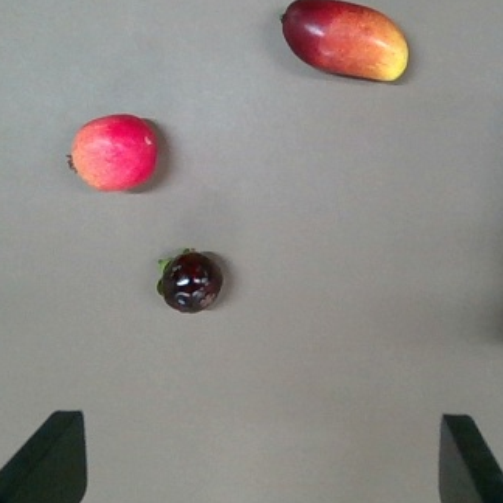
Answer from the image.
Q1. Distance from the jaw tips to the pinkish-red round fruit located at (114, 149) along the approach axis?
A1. about 399 mm

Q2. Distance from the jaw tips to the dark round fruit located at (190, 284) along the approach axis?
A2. about 415 mm

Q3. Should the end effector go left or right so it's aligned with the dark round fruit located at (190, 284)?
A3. left

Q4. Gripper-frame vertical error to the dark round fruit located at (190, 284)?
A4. 39 mm down

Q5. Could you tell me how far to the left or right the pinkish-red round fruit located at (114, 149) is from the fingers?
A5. 162 mm to the left

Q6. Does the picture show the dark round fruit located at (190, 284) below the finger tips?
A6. no

